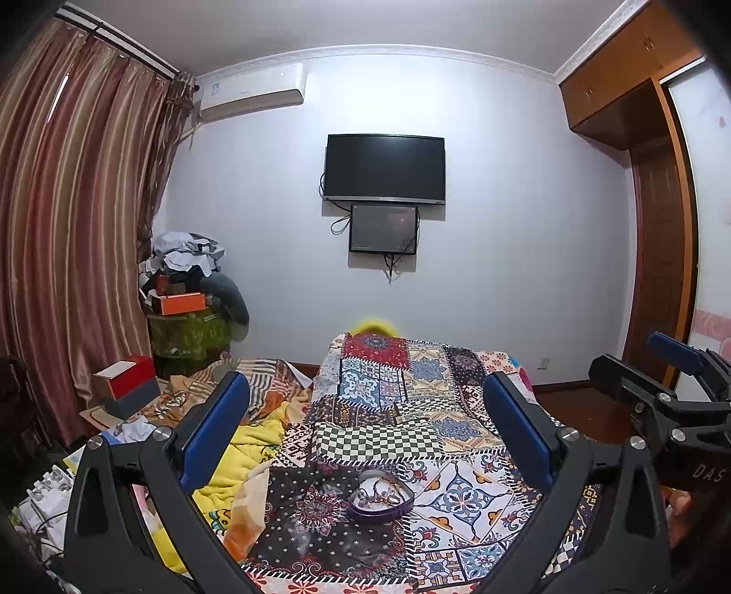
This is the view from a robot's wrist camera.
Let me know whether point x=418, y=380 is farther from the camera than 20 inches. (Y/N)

Y

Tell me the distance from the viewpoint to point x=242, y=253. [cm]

In this image, the depth of point x=242, y=253 is roughly 177.8 centimetres.

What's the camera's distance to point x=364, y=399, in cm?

Measured from the camera, point x=364, y=399 is 78.1 centimetres away.

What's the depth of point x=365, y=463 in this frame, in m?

The camera is separated from point x=365, y=463 by 0.458 metres.

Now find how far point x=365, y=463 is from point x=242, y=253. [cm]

Point x=242, y=253 and point x=365, y=463 are 167.6 centimetres apart.

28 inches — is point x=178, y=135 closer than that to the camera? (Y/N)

N

